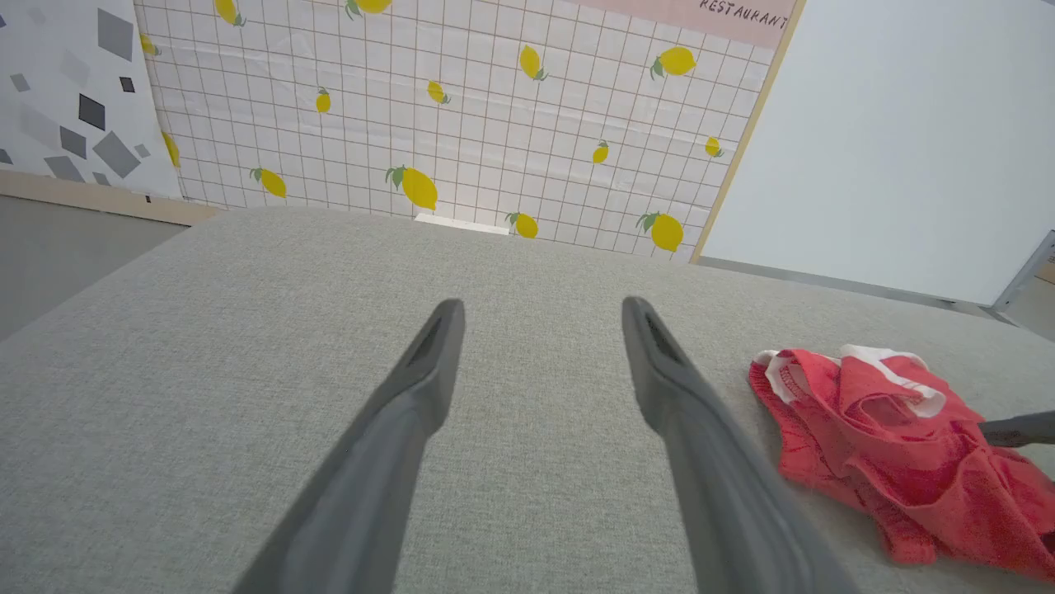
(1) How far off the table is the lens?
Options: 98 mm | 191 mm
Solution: 191 mm
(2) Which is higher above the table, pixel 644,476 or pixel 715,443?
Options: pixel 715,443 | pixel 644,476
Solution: pixel 715,443
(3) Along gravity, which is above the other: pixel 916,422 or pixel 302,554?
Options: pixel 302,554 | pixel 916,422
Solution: pixel 302,554
